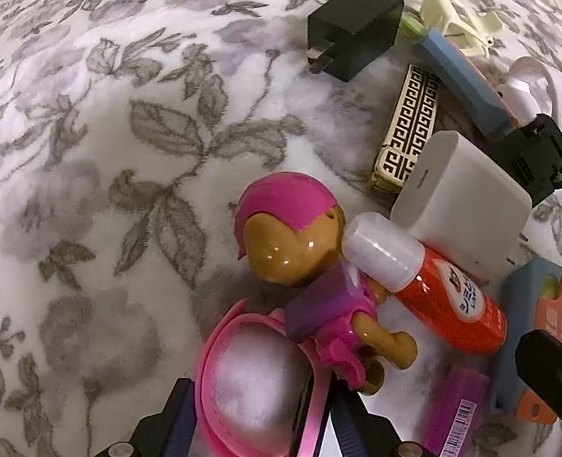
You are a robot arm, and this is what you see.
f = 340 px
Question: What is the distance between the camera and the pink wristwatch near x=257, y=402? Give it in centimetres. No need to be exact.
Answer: about 11 cm

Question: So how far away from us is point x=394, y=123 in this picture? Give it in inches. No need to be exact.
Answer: about 6 in

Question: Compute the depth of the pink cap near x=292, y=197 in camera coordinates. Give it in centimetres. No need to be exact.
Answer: about 10 cm

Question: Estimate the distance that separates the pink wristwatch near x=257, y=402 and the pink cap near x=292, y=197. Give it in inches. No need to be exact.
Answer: about 3 in

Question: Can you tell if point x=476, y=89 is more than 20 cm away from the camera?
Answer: no

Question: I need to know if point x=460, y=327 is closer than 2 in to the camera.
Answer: no

